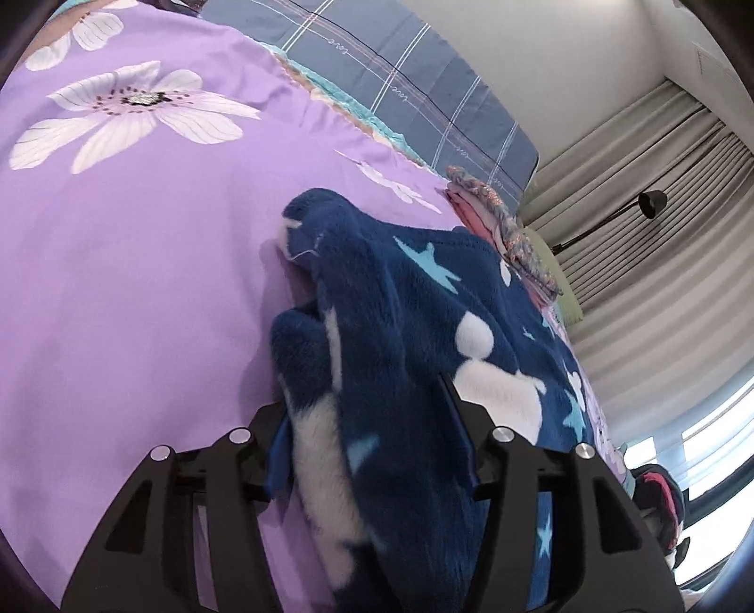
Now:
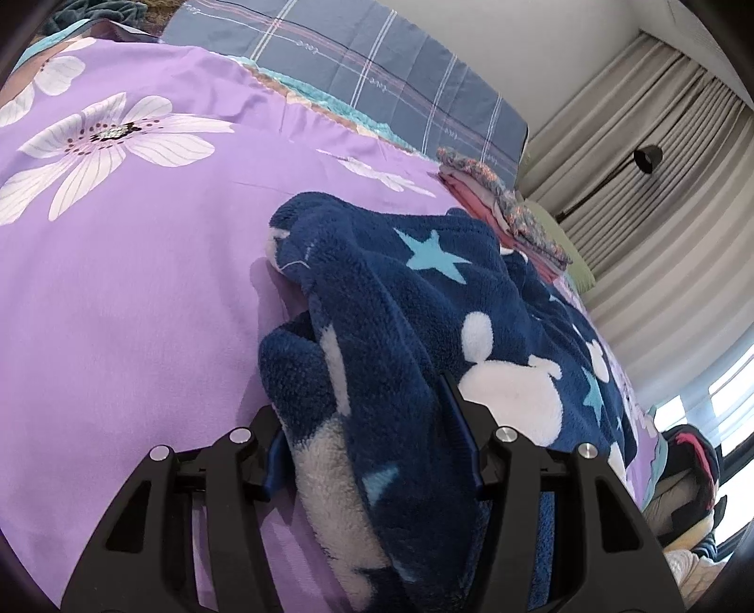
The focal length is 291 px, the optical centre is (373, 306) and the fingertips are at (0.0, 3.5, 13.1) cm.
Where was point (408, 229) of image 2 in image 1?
[407, 239]
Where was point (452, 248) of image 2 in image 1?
[446, 262]
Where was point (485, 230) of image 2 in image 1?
[481, 246]
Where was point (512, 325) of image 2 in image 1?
[503, 339]
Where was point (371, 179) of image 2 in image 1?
[384, 187]
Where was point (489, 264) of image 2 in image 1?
[484, 281]
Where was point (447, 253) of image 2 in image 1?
[440, 267]
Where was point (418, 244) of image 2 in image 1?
[415, 254]
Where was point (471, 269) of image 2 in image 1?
[462, 285]
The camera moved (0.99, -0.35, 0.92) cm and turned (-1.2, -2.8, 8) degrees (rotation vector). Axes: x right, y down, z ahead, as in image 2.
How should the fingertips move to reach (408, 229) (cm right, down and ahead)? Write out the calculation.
Same point in image 1: (407, 239)
Lens distortion: small
With the camera's turn undone = (407, 239) rotated by (1.2, 2.8, -8) degrees = (411, 227)
Disparity in x = 411 − 408 = 3 px, too small to triangulate
Estimated depth ≈ 17.9 cm
Right of the camera ≈ 2.3 cm
Down from the camera ≈ -4.9 cm
Offset = (right, down, depth) − fingertips = (2.3, -4.9, 17.9) − (0.0, 3.5, 13.1) = (2.3, -8.4, 4.8) cm
Between the fingers? no
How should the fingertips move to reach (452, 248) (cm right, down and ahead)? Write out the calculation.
Same point in image 1: (446, 262)
Lens distortion: too large to triangulate
Estimated depth ≈ 19.2 cm
Right of the camera ≈ 5.5 cm
Down from the camera ≈ -4.0 cm
Offset = (right, down, depth) − fingertips = (5.5, -4.0, 19.2) − (0.0, 3.5, 13.1) = (5.5, -7.5, 6.1) cm
Between the fingers? no
